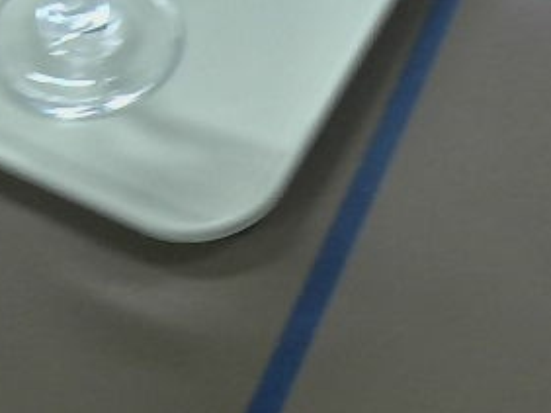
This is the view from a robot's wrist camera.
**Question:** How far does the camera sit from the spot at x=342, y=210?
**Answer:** 30.4 centimetres.

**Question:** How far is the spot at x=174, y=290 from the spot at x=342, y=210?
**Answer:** 6.1 centimetres.

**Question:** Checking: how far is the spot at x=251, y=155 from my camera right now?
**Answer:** 31.4 centimetres.

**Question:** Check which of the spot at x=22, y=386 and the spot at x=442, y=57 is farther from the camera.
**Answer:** The spot at x=442, y=57.

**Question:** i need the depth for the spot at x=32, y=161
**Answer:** 31.7 centimetres.

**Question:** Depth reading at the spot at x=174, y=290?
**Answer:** 29.3 centimetres.

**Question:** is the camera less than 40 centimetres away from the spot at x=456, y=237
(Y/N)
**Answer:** Y.

